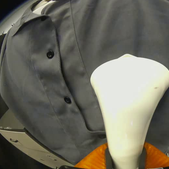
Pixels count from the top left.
pixel <73, 77> distance from lens - 18 cm.
which farther the dark grey button-up shirt at <109, 36> vs the white garment steamer at <127, 107> - The dark grey button-up shirt.
3D dist the white garment steamer at <127, 107> to pixel <54, 33> - 18 cm.
pixel <157, 23> z distance from camera - 10 cm.
range pixel <88, 95> to the dark grey button-up shirt at <109, 36> - 11 cm.
measured depth of pixel <64, 127> - 24 cm.
pixel <100, 51> or pixel <81, 164> nearer camera - Pixel <81, 164>.
